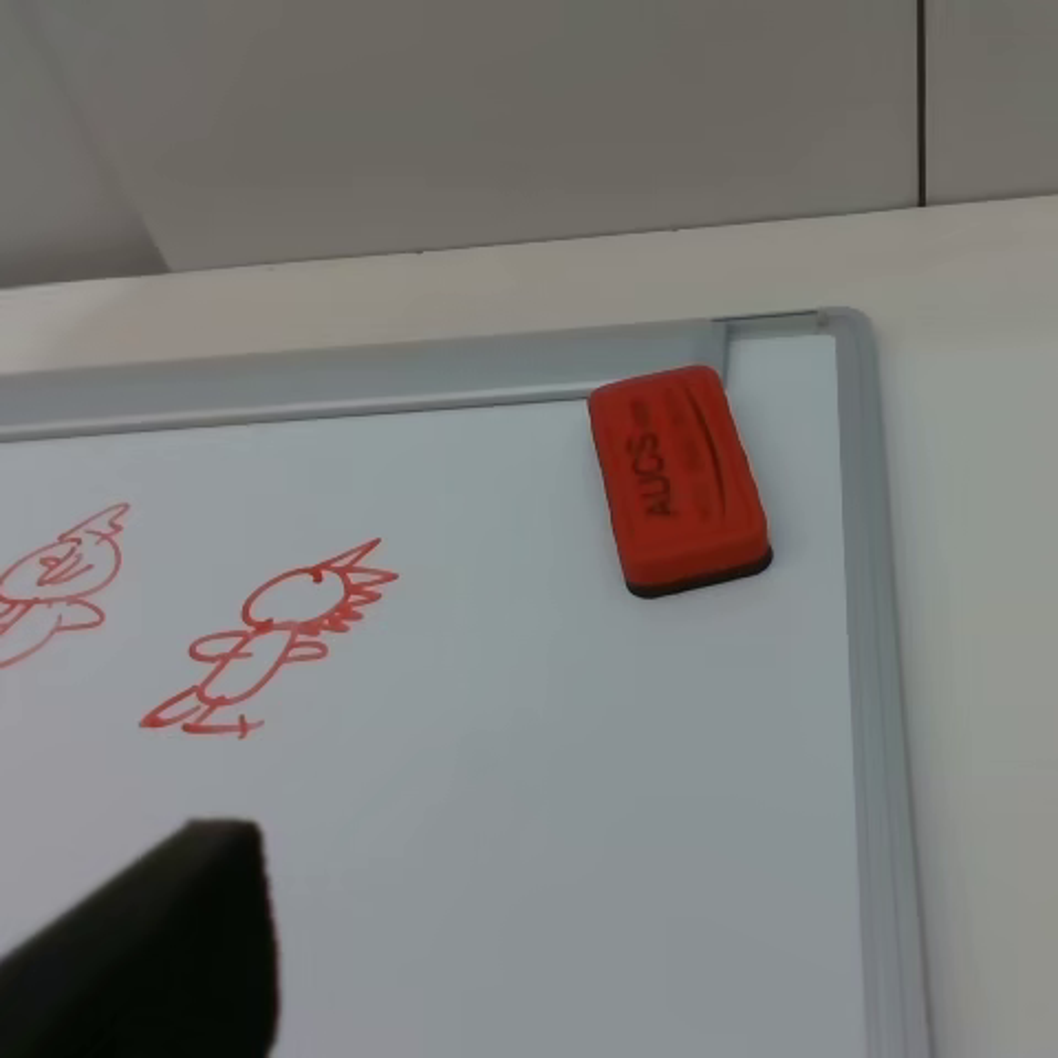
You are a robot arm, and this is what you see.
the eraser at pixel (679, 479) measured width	56 mm
